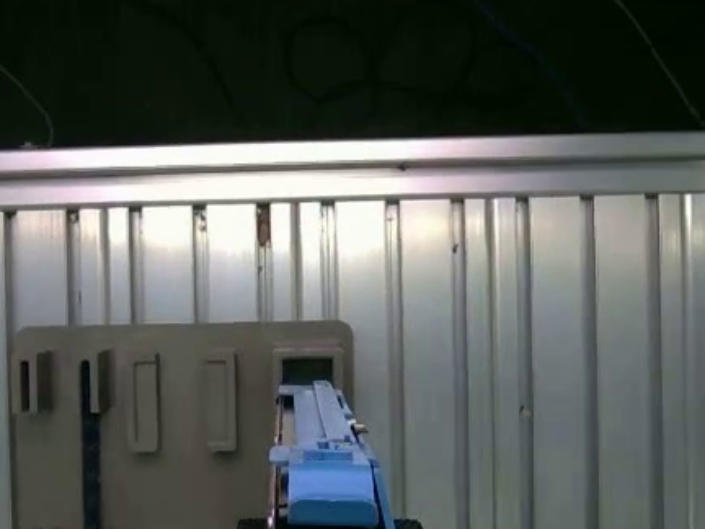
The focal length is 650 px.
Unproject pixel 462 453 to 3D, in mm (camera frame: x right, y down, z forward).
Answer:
(67, 117, 403)

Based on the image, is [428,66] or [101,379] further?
[428,66]

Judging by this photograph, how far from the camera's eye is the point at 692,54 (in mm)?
1303

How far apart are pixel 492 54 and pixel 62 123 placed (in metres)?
0.82

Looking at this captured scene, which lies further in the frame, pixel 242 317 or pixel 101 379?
pixel 242 317

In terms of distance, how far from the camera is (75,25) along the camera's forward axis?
1212 millimetres

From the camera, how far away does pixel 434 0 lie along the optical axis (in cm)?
126.2

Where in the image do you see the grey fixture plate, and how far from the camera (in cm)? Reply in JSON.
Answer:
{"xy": [180, 440], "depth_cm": 37.8}

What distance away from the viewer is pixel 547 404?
40.9 centimetres

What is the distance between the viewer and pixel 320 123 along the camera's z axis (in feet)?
4.05

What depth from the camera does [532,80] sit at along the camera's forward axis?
4.171 feet

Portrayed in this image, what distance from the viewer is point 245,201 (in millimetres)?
402

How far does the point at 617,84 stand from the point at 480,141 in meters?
1.00

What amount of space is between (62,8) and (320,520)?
52.53 inches

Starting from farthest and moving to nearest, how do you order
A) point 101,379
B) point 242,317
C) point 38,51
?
1. point 38,51
2. point 242,317
3. point 101,379

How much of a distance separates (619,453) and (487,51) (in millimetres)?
1003

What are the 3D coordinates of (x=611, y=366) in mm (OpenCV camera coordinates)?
(158, 63, 413)

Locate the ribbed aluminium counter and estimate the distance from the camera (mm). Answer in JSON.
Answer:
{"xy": [580, 391], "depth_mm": 411}

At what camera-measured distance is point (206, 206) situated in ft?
1.32
